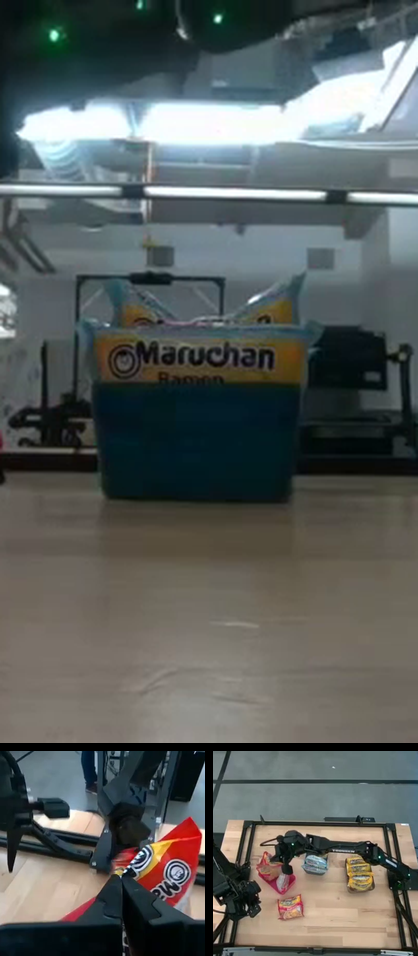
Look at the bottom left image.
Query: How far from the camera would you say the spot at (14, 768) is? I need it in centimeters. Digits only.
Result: 20.0
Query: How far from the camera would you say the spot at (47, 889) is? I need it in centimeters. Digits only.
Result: 36.5
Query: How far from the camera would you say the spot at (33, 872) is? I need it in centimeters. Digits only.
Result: 39.4
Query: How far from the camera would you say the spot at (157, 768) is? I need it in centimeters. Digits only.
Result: 27.3
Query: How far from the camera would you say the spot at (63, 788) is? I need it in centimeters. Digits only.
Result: 194.7
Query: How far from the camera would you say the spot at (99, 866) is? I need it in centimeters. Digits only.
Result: 37.1
